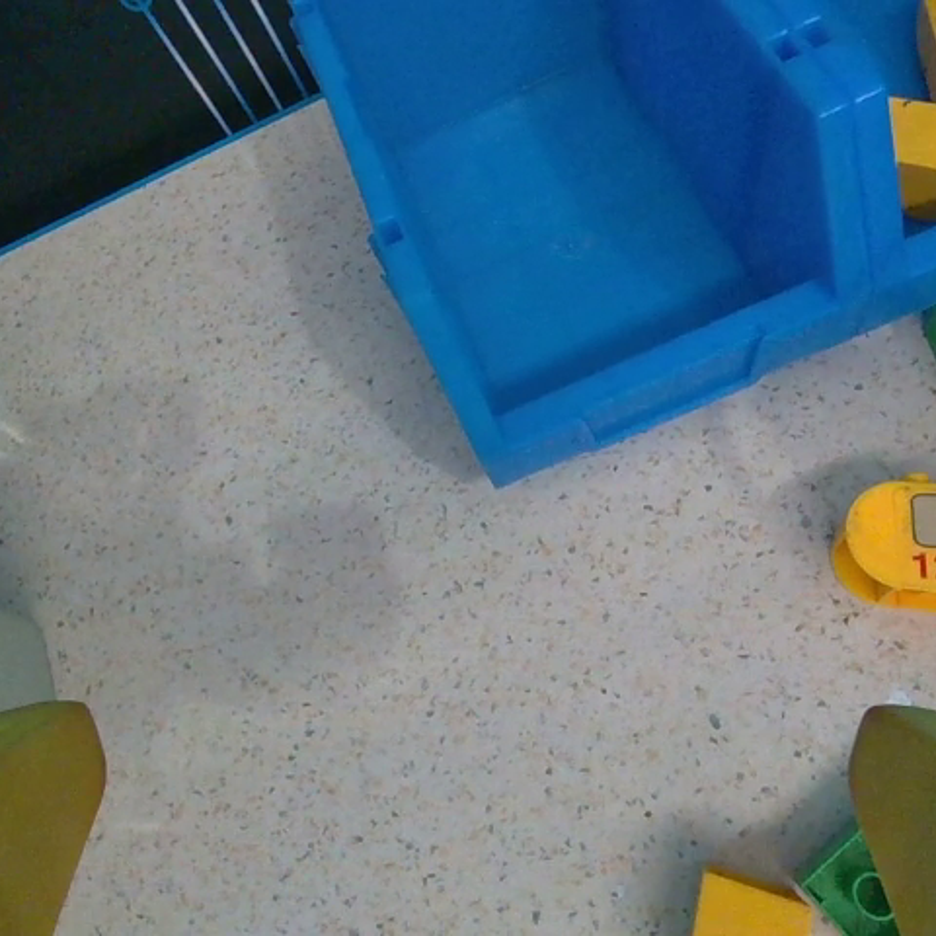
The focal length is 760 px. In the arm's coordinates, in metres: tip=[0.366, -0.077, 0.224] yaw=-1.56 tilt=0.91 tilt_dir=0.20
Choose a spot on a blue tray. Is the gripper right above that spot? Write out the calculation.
Blue tray: pixel (617, 420)
Spot straight below the gripper: (607, 786)
Gap right in the image ≈ 0.014 m
Gap up in the image ≈ 0.131 m
Image right, in the arm's axes = (cos(yaw), sin(yaw)) = (cos(-1.56), sin(-1.56)) = (0.011, -1.000)
Image up, in the arm's axes = (-sin(yaw), cos(yaw)) = (1.000, 0.011)
Move = gap right × image right + gap up × image up = 0.014 × (0.011, -1.000) + 0.131 × (1.000, 0.011) = (0.131, -0.013) m
Target = tip + move = (0.366, -0.077) + (0.131, -0.013) = (0.497, -0.090) m
Length of the move = √(0.131² + (-0.013)²) = 0.132 m
Lined up (within 0.02 m)? 0.132 ≥ 0.02, so no
